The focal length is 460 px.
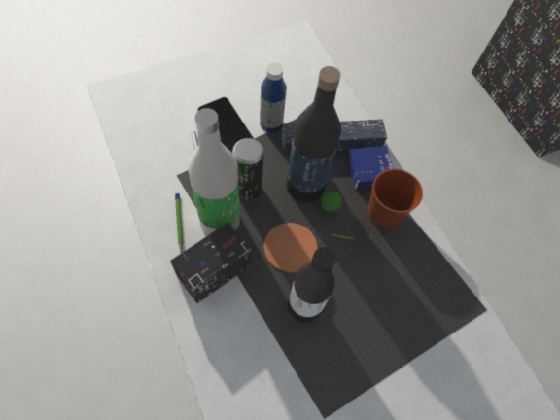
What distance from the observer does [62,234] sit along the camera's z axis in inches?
62.19

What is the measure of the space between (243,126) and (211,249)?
1.045 ft

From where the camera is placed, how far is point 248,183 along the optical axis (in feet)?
2.712

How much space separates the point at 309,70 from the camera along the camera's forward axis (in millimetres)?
1054

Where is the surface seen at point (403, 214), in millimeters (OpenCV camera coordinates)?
(217, 8, 806)

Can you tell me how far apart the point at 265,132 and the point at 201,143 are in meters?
0.355

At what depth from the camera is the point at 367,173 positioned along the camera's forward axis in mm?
898

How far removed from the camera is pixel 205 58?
105.2cm

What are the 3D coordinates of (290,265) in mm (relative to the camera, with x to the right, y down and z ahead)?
(18, 102, 826)

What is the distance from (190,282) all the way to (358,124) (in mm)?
471

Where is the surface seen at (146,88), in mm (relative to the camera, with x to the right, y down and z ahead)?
(-292, -263, 1002)

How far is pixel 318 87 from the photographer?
0.661 m

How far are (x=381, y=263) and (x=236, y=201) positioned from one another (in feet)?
0.964

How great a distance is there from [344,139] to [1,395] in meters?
1.267

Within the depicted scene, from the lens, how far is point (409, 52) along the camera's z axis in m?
2.086

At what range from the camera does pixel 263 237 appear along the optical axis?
0.854 metres

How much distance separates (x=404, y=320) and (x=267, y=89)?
487 mm

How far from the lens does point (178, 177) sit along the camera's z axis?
0.903 meters
